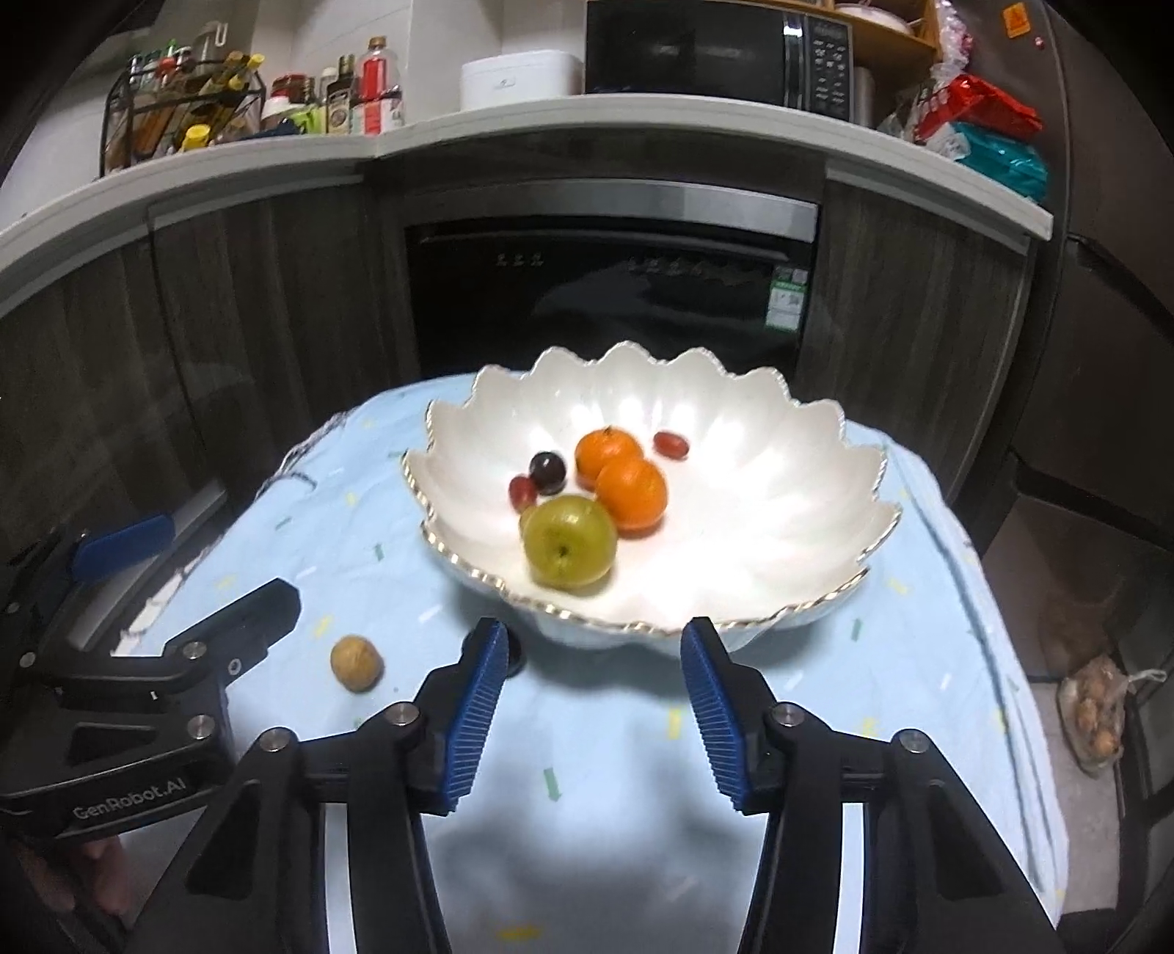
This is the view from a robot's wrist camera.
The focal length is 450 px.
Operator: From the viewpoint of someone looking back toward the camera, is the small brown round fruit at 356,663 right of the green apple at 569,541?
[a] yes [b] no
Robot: a
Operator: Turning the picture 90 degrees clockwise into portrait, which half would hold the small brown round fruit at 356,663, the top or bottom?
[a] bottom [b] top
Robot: b
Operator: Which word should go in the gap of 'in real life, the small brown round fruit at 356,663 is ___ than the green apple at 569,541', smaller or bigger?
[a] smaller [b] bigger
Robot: a
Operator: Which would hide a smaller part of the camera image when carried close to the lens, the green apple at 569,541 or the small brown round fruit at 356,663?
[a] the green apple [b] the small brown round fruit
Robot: b
